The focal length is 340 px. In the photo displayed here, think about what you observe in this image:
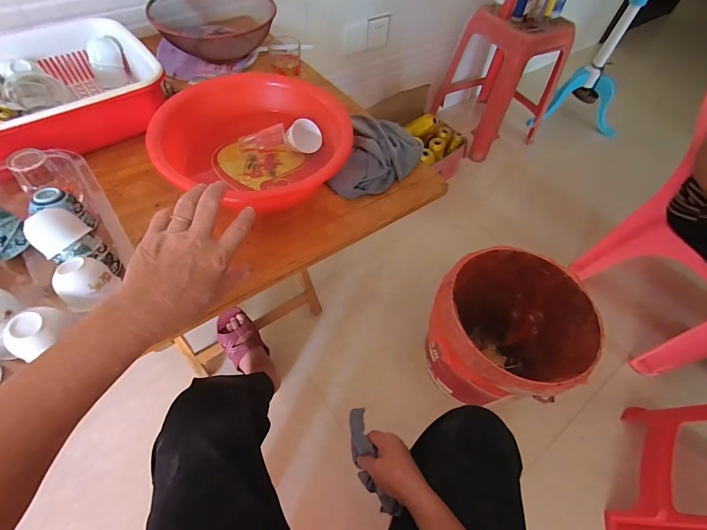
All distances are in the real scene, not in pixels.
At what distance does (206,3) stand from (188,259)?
75.9 centimetres

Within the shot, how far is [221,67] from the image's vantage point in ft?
2.270

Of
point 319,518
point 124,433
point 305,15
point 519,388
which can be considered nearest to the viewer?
point 519,388

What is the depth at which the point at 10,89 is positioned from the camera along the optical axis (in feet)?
1.594

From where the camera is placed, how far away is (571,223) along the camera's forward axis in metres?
1.226

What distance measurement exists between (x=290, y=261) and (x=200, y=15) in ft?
2.233

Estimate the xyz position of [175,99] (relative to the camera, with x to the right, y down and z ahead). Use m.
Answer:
(-0.248, -0.230, 0.477)

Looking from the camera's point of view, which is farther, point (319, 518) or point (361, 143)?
point (319, 518)

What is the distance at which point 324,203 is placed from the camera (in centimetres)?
51.7

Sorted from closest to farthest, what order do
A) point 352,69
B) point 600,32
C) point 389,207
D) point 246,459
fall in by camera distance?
point 246,459 < point 389,207 < point 352,69 < point 600,32

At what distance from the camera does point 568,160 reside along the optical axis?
174.1cm

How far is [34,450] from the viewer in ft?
0.714

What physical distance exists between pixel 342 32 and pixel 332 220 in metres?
0.806

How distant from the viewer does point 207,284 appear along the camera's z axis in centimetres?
30.1

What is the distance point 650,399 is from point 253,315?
3.808 feet

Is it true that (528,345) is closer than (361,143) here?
No

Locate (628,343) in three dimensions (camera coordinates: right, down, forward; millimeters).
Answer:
(822, 235, 1028)

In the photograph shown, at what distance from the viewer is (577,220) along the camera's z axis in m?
1.211

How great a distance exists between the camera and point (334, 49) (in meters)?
1.041

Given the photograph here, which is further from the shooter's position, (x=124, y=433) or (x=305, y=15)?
(x=305, y=15)

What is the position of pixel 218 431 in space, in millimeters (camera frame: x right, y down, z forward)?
(-168, 207, 420)

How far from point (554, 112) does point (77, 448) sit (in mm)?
2173

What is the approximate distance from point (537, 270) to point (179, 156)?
0.784m
